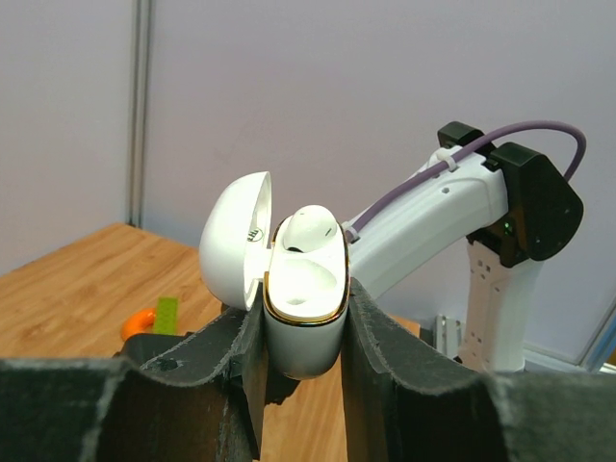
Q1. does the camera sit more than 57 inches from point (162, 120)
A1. no

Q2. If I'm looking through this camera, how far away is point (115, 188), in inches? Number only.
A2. 36.2

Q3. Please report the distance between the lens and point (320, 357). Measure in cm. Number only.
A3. 8.0

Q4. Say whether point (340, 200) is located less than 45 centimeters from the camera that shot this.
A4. no

